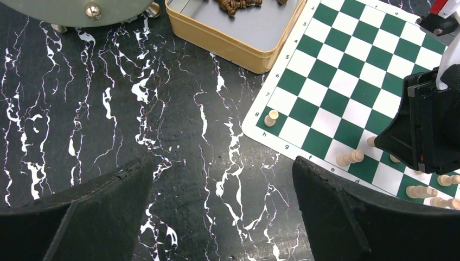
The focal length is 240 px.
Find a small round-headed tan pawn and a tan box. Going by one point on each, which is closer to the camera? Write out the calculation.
Small round-headed tan pawn: pixel (272, 116), depth ≈ 33.0 cm
Tan box: pixel (264, 20), depth ≈ 40.0 cm
Comparison: 33.0 < 40.0
Closer: small round-headed tan pawn
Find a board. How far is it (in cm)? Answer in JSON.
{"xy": [358, 45], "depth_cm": 39.0}
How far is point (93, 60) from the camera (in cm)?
37.9
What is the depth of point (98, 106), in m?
0.360
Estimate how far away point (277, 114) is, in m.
0.326
